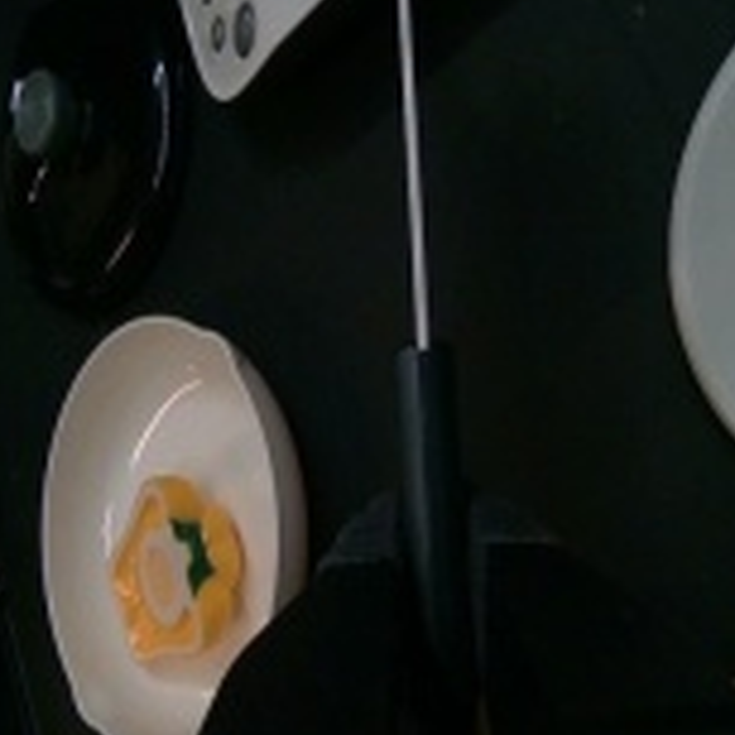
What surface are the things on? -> They are on a plain, very dark surface.
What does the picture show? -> It shows a dark surface with a white dish containing an orange item, a dark lid-like object, and a thin metal rod in the middle.
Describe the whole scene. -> A white dish holding an orange, lobed item with a green patch sits at the lower left, with a shiny dark lid-like object above it. A thin metal rod with a black handle-like base runs up the middle, and part of a pale round object shows at the right edge. Part of a light-coloured object with dark round spots is at the top.
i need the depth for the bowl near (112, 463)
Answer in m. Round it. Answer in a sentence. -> The bowl near (112, 463) appears at a camera distance of 0.28 metres.
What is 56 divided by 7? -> 56 divided by 7 is 8.
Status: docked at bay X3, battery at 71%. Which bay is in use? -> Bay X3.
